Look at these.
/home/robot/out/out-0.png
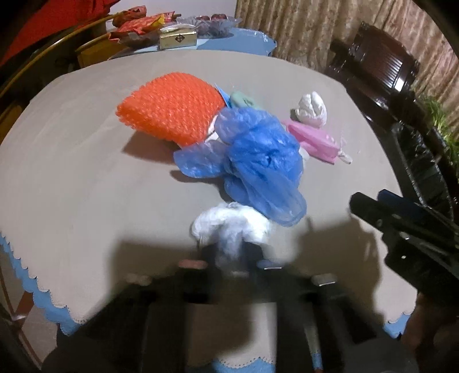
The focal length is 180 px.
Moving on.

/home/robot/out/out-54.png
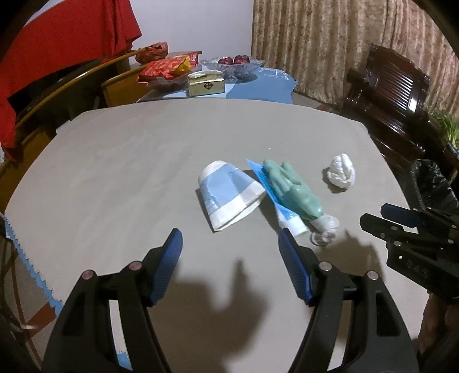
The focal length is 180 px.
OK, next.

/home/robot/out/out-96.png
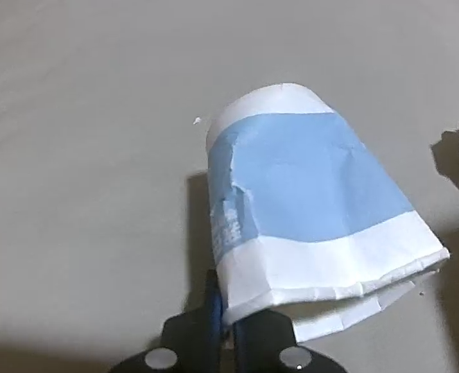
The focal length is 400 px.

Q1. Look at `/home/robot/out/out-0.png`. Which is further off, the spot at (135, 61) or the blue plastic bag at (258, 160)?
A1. the spot at (135, 61)

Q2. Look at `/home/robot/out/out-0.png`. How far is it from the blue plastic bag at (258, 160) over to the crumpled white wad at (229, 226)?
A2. ~2.1 inches

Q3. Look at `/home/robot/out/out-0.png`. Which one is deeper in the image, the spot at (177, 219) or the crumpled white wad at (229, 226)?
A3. the spot at (177, 219)

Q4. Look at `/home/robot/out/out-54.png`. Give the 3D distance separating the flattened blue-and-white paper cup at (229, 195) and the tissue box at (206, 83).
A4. ~17.0 inches

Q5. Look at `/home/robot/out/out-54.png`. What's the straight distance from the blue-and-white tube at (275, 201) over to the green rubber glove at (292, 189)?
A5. ~1.0 inches

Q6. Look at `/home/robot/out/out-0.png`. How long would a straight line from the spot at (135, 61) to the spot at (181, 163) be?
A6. ~17.9 inches

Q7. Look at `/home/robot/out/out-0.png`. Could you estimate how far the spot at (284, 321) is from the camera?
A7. ~1.9 inches

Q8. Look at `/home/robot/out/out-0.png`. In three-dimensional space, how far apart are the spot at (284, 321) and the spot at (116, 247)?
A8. ~6.1 inches

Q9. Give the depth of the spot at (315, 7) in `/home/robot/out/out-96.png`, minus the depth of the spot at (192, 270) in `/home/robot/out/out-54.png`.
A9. 3.2 inches

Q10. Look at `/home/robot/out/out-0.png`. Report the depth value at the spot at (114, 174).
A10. ~6.7 inches

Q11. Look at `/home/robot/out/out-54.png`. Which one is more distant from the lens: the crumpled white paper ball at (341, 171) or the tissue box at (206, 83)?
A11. the tissue box

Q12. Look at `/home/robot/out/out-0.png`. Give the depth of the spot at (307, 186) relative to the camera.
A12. ~7.4 inches

